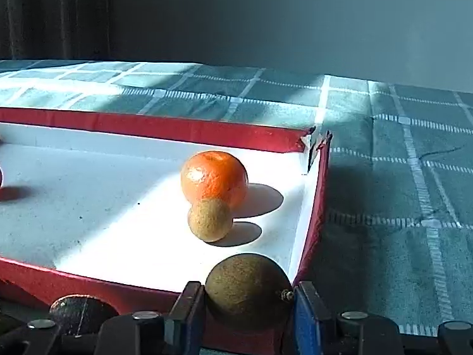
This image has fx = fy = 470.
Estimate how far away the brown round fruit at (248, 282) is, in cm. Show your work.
True span: about 2.4 cm
Edge pixels: (248, 253), (248, 331)
Span in pixels = 331 - 253 = 78 px
Distance = focal length * true span / span in pixels = 470 * 2.4 / 78 = 14.5 cm
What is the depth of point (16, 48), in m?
1.06
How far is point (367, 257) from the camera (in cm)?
26.8
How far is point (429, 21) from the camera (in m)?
0.99
